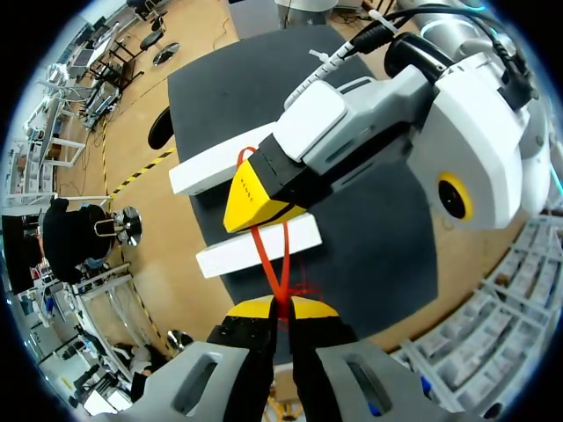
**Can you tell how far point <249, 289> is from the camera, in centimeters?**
It's roughly 50.5 cm from the lens.

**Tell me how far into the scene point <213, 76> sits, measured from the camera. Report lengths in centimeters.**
Point <213, 76> sits about 46.1 cm away.

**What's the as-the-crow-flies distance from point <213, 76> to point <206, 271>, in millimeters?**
My estimate is 612 mm.

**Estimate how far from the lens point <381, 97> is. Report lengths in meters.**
0.060 m from the camera.

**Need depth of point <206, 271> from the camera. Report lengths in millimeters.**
It's about 390 mm away.

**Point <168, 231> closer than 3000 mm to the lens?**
Yes

